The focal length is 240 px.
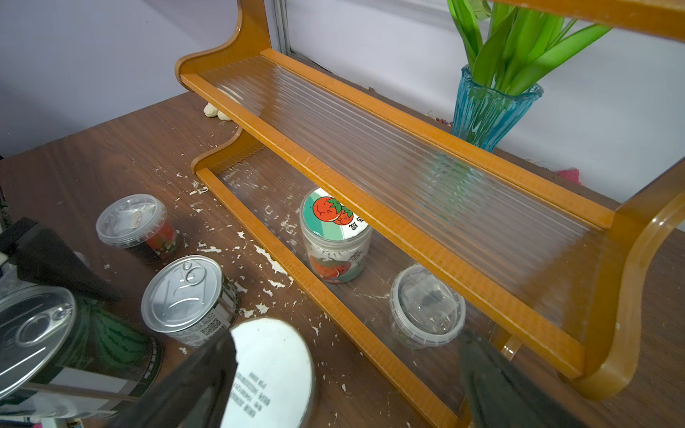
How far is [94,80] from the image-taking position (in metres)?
0.53

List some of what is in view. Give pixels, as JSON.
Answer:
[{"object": "clear lidded cup", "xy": [426, 307]}]

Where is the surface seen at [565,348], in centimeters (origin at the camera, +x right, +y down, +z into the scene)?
(12.6, 7.5, 13.6)

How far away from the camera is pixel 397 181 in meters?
0.22

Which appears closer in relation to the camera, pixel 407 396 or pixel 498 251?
pixel 498 251

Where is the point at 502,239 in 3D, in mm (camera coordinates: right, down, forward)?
(123, 22, 186)

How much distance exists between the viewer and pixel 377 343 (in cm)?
25.8

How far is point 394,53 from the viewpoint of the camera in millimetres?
587

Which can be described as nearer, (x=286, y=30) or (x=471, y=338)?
(x=471, y=338)

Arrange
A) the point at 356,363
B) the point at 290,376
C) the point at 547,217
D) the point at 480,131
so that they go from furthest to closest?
1. the point at 480,131
2. the point at 356,363
3. the point at 547,217
4. the point at 290,376

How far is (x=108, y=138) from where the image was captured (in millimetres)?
484

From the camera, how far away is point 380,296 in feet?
1.01

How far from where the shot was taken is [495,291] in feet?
0.51

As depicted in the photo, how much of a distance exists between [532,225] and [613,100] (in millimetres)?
369

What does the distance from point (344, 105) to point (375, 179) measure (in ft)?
0.41

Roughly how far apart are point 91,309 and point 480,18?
44.7cm

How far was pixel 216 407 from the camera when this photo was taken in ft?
0.28

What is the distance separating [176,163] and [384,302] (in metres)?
0.43
